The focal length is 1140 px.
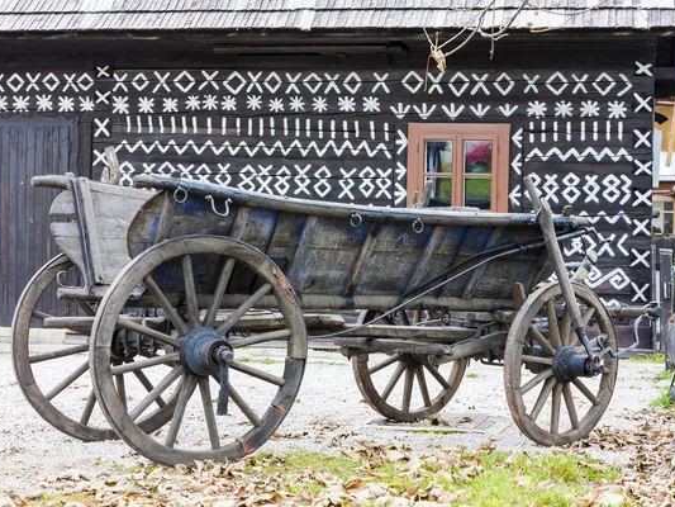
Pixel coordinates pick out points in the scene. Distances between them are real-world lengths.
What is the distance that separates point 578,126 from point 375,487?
8086 millimetres

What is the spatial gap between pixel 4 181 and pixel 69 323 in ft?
24.8

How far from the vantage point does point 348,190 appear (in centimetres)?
1246

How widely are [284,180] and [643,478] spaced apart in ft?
25.6

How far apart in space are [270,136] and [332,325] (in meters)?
6.62

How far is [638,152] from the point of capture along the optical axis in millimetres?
12025

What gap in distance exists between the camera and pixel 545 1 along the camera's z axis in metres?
12.2

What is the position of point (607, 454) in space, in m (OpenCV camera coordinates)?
(1.42, 1.06, 6.03)

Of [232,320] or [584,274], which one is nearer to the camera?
[232,320]

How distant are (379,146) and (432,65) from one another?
3.41 ft

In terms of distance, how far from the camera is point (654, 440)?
258 inches

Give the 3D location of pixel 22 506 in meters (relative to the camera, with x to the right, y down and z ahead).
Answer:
(-1.22, 0.98, 4.40)

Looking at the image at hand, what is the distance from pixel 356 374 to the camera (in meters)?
7.10

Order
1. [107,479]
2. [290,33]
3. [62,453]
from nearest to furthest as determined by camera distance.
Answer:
[107,479], [62,453], [290,33]

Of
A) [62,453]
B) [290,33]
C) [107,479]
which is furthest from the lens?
[290,33]

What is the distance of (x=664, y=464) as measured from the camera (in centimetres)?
567

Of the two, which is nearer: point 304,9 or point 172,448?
point 172,448

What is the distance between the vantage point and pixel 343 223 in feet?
19.3

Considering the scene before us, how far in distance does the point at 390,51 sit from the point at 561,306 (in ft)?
19.9

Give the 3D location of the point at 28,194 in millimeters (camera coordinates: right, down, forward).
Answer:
(-3536, -674, 13019)

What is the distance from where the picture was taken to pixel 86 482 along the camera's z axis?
16.0 feet

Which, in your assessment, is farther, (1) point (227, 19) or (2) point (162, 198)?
(1) point (227, 19)

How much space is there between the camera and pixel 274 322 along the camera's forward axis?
5953 mm
